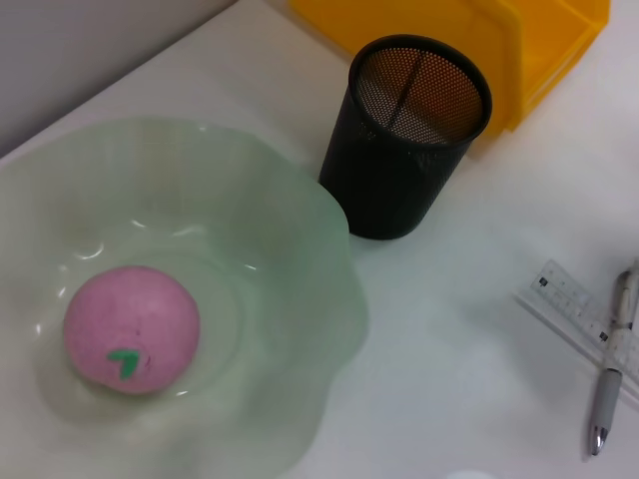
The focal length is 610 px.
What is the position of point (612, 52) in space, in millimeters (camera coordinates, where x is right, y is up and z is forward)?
(267, 169, 548)

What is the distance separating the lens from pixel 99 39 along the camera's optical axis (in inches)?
15.90

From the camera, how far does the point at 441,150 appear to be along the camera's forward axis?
324 millimetres

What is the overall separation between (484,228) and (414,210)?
71 millimetres

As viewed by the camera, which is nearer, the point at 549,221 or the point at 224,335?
the point at 224,335

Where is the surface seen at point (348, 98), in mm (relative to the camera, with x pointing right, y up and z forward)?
(20, 80, 339)

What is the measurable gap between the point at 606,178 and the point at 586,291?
117 millimetres

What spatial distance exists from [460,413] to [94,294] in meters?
0.22

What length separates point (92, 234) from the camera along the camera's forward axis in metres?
0.37

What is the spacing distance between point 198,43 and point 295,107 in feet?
0.30

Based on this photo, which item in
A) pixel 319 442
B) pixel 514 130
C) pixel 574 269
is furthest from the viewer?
pixel 514 130

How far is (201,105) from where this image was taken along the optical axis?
0.44m

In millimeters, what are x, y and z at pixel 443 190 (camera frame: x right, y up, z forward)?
(95, 37, 442)

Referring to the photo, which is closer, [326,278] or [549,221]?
[326,278]

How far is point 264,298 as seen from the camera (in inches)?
14.70

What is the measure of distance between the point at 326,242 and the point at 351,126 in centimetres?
6.8

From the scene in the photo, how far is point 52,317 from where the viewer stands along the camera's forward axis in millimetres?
345

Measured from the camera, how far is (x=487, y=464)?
1.155ft

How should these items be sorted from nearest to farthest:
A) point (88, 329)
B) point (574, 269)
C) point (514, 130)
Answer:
point (88, 329), point (574, 269), point (514, 130)

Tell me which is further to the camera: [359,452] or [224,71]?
[224,71]

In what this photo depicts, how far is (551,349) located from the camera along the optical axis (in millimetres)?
394

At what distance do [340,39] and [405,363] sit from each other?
261mm

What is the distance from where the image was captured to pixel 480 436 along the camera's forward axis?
0.36m
